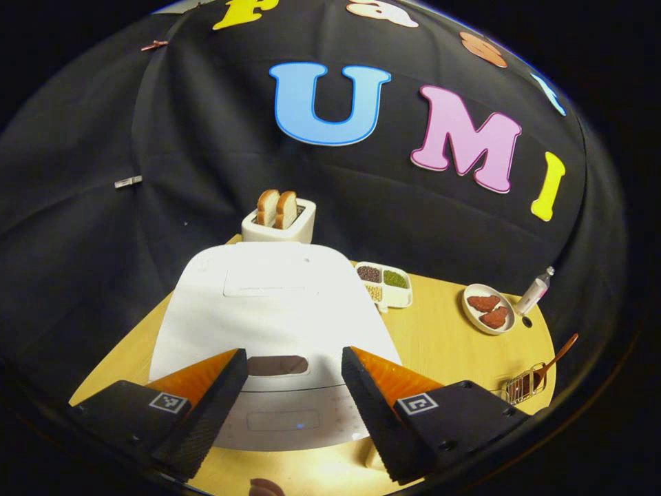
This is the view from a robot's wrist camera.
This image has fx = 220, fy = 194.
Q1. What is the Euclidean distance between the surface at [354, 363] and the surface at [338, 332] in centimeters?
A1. 8.8

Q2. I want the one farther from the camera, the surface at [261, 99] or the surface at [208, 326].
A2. surface at [261, 99]

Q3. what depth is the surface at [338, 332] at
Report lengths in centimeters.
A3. 21.1

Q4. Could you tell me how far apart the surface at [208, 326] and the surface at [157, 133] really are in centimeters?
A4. 75.9

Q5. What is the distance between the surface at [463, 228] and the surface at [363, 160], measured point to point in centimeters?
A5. 39.8

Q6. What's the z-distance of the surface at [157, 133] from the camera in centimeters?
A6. 47.5

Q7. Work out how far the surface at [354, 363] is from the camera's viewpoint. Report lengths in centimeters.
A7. 12.5

